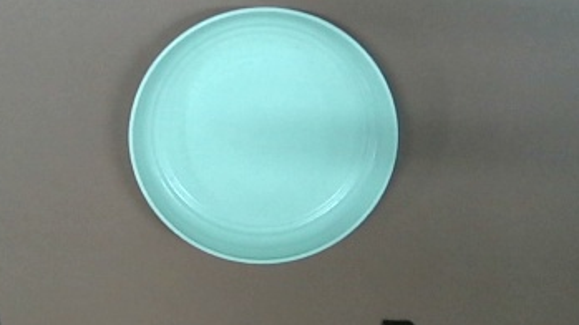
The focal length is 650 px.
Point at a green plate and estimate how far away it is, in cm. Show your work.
Pixel: (262, 133)
Opposite edges: (130, 135), (397, 135)
Span in pixels = 397 − 130 = 267 px
Real span ≈ 19.9 cm
Depth = focal length × real span ÷ span in pixels = 650 × 19.9 ÷ 267 = 48.4 cm
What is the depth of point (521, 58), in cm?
48.9
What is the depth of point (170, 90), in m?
0.491
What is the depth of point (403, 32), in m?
0.484
